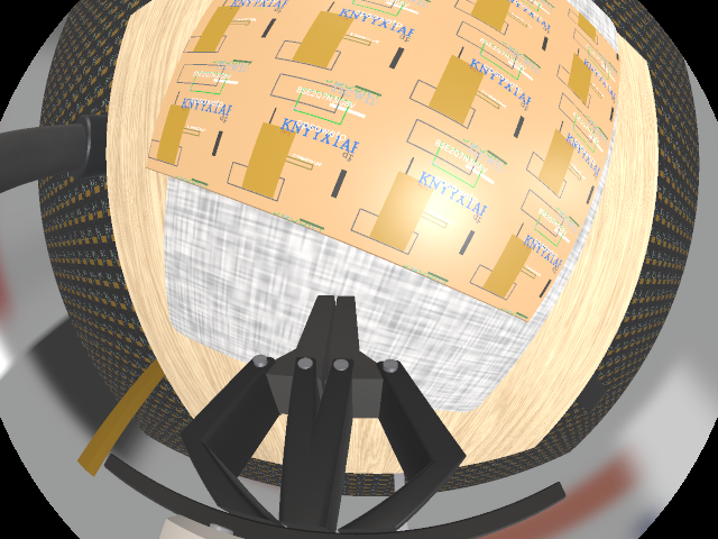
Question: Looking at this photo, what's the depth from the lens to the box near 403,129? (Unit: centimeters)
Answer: Approx. 8.1 centimeters.

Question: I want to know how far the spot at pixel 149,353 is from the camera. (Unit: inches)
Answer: Approx. 63.6 inches.

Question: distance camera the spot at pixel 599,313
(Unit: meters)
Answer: Approx. 0.207 meters.

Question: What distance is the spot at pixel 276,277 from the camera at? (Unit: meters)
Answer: Approx. 0.201 meters.

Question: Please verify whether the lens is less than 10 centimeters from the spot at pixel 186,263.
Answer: Nope.

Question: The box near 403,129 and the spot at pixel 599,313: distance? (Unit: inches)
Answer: Approx. 13.9 inches.

